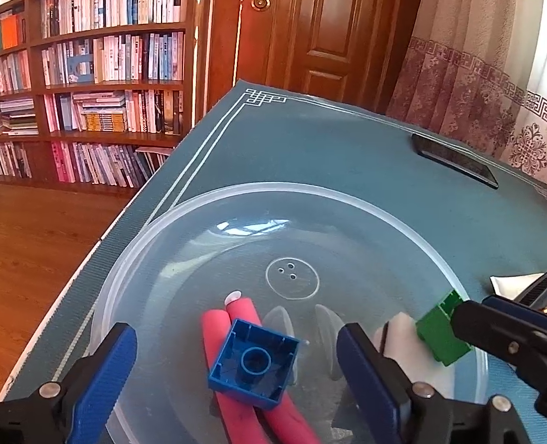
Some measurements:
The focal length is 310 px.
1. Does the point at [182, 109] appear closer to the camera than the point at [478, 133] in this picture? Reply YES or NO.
NO.
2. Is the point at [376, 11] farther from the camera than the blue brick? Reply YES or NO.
YES.
